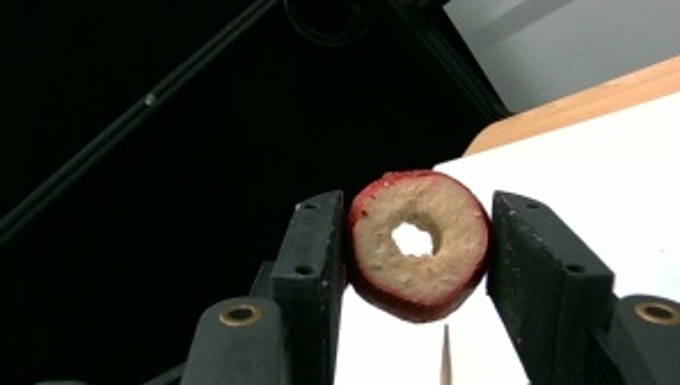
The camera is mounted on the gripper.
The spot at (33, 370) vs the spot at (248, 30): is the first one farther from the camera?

No.

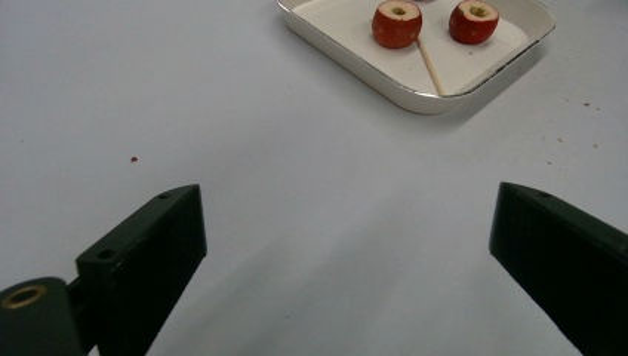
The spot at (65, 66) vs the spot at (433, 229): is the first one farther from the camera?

Yes.

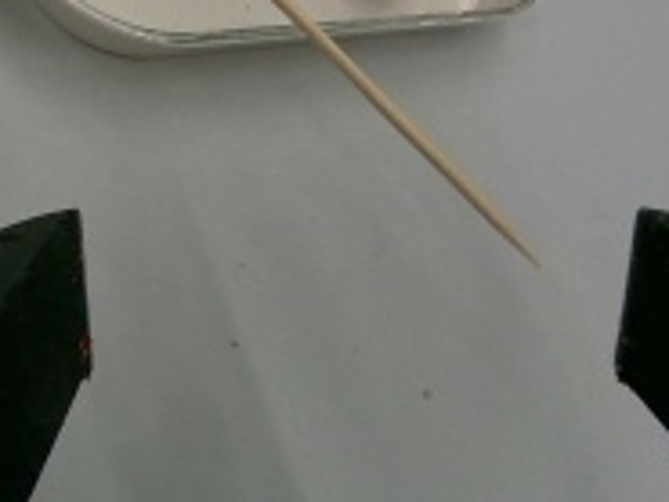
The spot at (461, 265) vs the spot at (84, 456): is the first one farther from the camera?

Yes.

